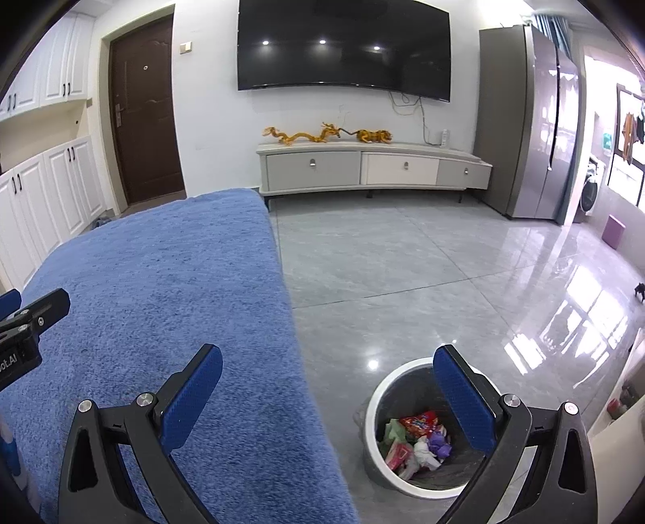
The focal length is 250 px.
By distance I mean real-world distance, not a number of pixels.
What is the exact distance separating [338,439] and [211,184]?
69.99 inches

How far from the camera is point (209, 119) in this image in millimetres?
1320

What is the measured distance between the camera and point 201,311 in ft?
0.679

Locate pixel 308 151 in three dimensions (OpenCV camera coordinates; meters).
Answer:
(-0.113, -0.733, 1.358)

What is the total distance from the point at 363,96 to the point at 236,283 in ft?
5.814

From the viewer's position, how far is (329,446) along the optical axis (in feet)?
0.425

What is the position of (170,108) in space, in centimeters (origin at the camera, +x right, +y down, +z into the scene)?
(-146.3, -154.2, 158.1)

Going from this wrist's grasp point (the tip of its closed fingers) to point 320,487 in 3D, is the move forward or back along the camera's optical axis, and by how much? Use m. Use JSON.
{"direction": "back", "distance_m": 0.028}

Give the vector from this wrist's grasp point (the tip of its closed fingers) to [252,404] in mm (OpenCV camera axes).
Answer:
(-50, 49, 13)

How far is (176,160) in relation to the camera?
1.902 m

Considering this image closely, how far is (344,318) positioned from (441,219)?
109.9cm

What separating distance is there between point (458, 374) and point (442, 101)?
7.252 ft

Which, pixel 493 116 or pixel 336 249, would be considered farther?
pixel 493 116

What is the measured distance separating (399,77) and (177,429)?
2.006m

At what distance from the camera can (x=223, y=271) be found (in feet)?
0.837

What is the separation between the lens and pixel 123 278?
0.798 feet

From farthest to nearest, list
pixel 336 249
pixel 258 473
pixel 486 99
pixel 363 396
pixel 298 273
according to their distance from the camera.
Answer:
pixel 486 99, pixel 336 249, pixel 298 273, pixel 363 396, pixel 258 473

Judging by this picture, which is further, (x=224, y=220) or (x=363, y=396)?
(x=363, y=396)

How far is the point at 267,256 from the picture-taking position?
0.920 feet

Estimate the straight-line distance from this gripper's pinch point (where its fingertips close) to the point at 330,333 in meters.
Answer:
0.664

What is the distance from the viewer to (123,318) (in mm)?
192

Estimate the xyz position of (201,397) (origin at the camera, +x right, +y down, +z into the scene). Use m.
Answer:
(-0.051, 0.050, 0.082)

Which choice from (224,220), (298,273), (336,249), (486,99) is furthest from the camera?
(486,99)

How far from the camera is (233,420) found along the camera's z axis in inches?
5.17

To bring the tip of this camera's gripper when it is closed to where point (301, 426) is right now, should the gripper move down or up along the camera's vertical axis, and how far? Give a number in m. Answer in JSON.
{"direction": "down", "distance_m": 0.058}

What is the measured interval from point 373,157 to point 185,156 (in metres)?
1.327

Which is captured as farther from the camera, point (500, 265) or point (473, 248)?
point (473, 248)
